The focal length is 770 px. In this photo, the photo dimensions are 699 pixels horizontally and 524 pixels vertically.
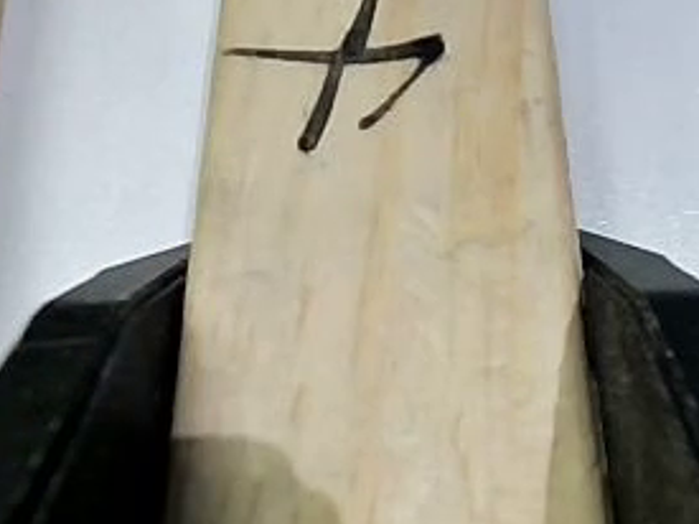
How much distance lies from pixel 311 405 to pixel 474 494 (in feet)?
0.06

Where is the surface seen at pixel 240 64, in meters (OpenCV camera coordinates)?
(-0.014, -0.026, 0.099)

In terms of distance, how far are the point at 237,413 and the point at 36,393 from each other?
0.02 m

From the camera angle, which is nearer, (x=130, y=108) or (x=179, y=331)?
(x=179, y=331)

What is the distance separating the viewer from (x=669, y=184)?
11.5cm

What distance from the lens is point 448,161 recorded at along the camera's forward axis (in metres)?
0.09

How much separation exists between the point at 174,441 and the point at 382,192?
0.04 meters

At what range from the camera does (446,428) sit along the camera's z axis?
8.2cm

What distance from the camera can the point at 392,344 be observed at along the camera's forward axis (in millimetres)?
86

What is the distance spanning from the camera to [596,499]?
79 mm

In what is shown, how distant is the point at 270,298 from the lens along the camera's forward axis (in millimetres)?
88

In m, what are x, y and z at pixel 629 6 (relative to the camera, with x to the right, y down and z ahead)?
(0.046, -0.042, 0.125)

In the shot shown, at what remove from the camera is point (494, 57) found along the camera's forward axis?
0.10m

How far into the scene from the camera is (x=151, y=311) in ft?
0.27

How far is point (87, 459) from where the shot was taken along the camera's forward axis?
0.07 meters

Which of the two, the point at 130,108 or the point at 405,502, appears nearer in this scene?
the point at 405,502

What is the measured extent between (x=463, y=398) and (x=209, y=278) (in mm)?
32

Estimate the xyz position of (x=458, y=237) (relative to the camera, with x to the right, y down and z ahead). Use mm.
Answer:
(13, -3, 89)

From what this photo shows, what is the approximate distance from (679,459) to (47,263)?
89 mm
